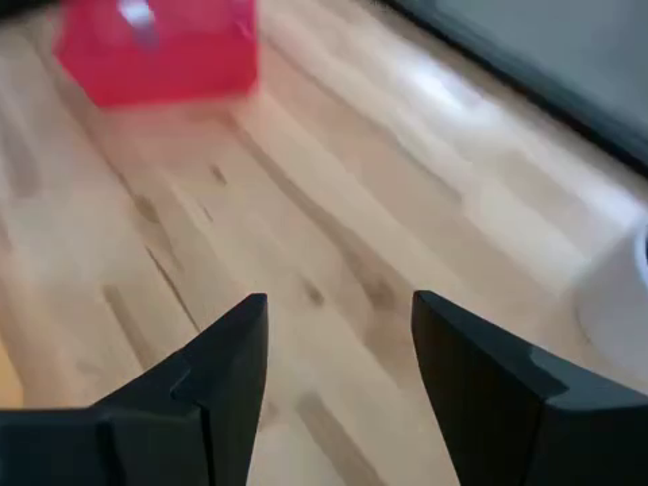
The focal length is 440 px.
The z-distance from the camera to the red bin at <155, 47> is 37.4 cm.
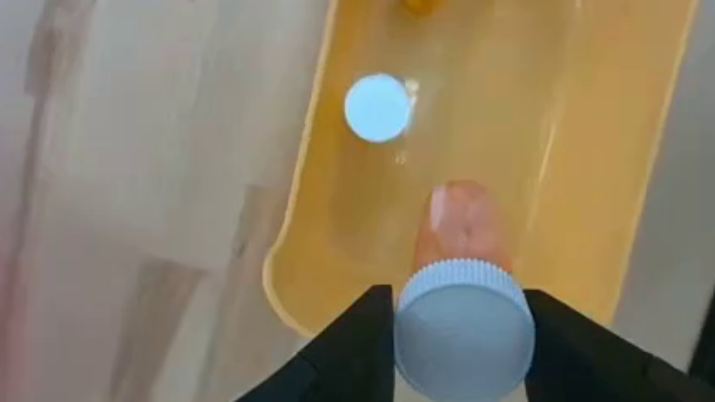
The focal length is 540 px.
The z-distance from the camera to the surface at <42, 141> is 27.3 cm.
